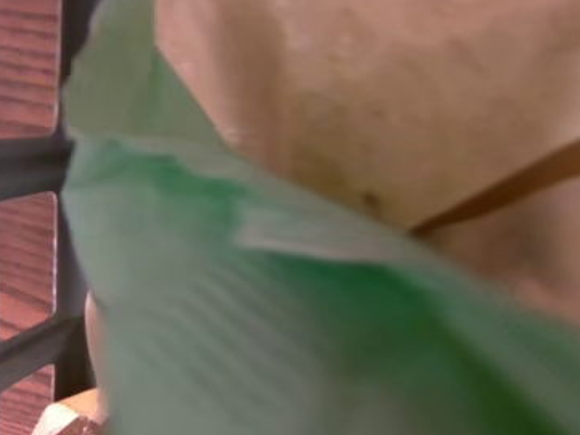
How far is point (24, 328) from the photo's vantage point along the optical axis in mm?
104

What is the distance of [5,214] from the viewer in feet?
0.312

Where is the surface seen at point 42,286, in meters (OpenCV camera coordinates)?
(-0.044, 0.013, 0.104)

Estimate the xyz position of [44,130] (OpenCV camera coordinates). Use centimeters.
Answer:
(-4.1, -1.5, 9.6)

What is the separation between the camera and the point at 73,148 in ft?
0.317

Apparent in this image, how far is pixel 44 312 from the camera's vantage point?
106 mm

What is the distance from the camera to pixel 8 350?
0.102 m

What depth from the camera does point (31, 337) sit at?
0.105 meters

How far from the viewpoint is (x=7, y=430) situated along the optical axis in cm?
10.6

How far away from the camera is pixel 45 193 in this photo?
0.331 ft

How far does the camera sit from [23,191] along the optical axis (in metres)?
0.097

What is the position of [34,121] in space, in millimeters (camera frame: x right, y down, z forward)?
(-41, -16, 94)
